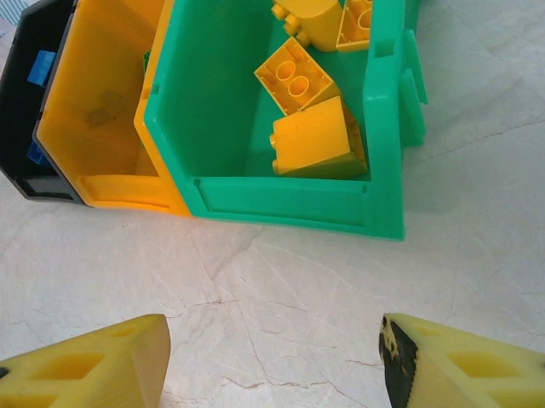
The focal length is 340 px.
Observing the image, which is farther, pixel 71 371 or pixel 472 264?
pixel 472 264

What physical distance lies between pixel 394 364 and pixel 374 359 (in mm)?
88

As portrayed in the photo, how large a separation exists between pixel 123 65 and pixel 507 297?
0.986ft

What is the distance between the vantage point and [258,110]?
0.229m

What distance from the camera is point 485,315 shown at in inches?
5.57

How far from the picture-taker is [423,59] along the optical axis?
181 millimetres

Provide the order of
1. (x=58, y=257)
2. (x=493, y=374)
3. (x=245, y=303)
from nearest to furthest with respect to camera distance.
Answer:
1. (x=493, y=374)
2. (x=245, y=303)
3. (x=58, y=257)

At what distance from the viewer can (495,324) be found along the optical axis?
139 millimetres

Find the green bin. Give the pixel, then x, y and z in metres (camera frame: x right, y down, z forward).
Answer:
[281,208], at (0.006, 0.002, 0.165)

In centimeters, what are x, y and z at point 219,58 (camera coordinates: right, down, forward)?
(-2.9, -8.6, 19.6)

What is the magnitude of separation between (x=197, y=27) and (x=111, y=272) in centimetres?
21.0

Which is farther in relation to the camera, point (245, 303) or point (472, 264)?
point (245, 303)

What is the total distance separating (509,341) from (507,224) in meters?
0.048

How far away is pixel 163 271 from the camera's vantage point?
0.826ft

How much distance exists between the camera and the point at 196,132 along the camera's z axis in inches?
7.27

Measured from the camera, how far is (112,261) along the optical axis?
0.289 metres

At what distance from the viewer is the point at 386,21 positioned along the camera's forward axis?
0.111m

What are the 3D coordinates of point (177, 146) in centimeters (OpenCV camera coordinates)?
(-4.7, -3.1, 17.5)
